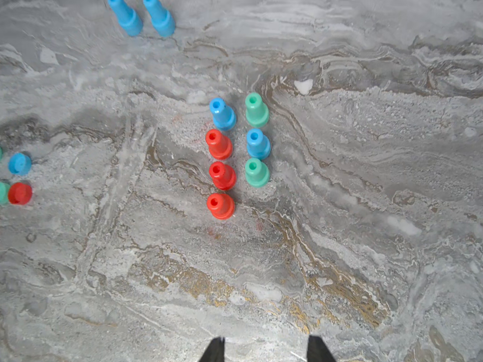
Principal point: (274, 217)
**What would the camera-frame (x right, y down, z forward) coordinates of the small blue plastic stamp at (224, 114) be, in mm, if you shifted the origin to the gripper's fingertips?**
(-47, -148, 166)

